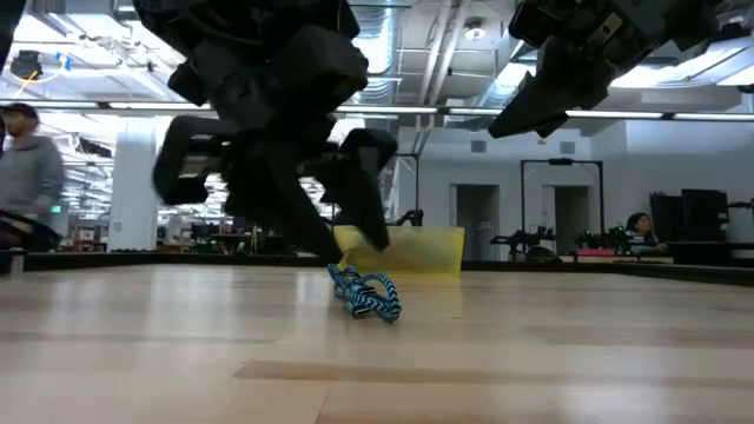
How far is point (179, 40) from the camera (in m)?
0.306
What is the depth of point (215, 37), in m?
0.290
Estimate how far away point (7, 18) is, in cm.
38.0
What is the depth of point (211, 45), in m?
0.288
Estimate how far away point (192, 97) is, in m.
0.323
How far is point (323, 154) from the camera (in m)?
0.292
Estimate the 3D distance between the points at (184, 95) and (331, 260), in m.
0.201
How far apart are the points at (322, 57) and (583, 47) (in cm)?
20.5
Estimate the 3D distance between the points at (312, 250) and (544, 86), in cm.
23.0
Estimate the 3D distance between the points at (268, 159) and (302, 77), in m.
0.055
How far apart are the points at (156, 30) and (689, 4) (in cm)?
43.5
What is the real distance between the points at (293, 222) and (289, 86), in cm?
8.4
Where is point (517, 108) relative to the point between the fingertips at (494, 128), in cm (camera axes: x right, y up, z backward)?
1.4, 1.3, 1.8
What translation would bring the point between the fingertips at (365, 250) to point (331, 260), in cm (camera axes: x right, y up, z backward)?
-2.0, -0.5, 1.7
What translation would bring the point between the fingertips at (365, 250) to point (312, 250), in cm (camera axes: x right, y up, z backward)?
-3.2, 0.1, 1.3
